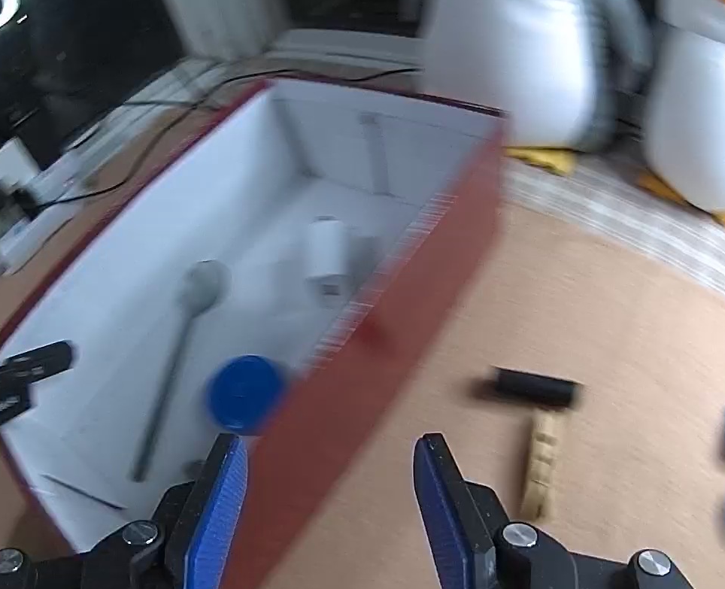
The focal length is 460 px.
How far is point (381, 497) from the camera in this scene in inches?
9.07

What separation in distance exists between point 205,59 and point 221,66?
0.100ft

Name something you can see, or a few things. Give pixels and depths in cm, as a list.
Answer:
- black cylinder [533,386]: 24.1 cm
- brown cork worktop [612,330]: 26.6 cm
- box [386,344]: 21.2 cm

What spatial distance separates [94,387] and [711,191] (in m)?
0.491

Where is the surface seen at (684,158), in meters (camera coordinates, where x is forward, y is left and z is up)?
(0.285, -0.249, 0.108)

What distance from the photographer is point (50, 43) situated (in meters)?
0.422

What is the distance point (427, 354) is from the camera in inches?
10.86

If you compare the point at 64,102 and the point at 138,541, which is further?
the point at 64,102

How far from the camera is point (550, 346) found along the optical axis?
268 mm

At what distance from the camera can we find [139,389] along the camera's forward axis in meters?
0.293

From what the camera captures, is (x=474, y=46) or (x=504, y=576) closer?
(x=504, y=576)

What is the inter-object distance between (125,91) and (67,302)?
44.1 cm

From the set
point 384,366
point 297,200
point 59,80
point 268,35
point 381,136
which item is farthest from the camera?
point 268,35

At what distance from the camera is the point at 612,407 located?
0.237m

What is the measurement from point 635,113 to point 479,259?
0.267 metres

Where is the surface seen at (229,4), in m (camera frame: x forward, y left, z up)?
(0.538, 0.175, 0.408)

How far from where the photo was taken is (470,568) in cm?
6.8

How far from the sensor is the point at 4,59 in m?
0.378
